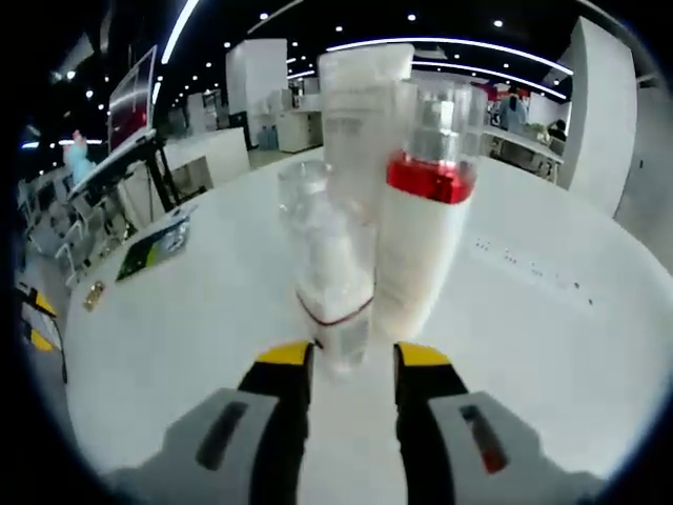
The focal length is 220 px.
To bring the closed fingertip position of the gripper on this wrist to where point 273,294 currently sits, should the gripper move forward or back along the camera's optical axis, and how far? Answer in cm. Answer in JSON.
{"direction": "forward", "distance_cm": 6.7}

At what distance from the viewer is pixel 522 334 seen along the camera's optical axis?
0.473 feet

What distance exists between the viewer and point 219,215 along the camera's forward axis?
1.047ft

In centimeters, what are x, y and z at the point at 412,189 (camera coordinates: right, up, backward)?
(2.5, 2.3, -8.7)

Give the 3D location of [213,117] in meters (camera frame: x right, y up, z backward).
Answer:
(-3.355, 3.148, -3.914)

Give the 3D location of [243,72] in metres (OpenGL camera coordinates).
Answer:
(-2.101, 3.387, -2.881)

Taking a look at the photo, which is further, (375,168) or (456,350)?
(456,350)

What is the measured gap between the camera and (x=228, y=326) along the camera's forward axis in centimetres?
16.3

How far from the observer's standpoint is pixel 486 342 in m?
0.14

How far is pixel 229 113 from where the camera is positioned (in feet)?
12.19

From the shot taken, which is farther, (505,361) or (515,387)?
(505,361)

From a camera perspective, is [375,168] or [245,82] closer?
[375,168]

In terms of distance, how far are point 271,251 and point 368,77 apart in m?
0.21

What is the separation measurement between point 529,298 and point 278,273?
0.883 ft

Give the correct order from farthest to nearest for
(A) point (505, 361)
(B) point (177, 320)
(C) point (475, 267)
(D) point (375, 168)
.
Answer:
(C) point (475, 267) > (B) point (177, 320) > (A) point (505, 361) > (D) point (375, 168)

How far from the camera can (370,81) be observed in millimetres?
85

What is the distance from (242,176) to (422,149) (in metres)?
0.50

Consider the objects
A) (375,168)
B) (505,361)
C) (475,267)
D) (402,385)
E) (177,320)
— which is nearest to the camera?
(402,385)

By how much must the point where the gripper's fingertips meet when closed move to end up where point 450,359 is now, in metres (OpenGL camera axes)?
(0.063, -0.030, -0.011)

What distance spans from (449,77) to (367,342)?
6069 millimetres

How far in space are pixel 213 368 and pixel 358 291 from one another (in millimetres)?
139

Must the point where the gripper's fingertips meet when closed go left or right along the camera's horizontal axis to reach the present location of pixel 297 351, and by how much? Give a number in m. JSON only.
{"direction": "left", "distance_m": 0.035}

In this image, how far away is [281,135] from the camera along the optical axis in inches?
132.10

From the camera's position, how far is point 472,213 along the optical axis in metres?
0.31

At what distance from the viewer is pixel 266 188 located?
38.9cm

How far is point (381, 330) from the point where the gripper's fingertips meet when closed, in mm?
36

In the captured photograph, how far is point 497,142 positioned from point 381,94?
108.14 inches
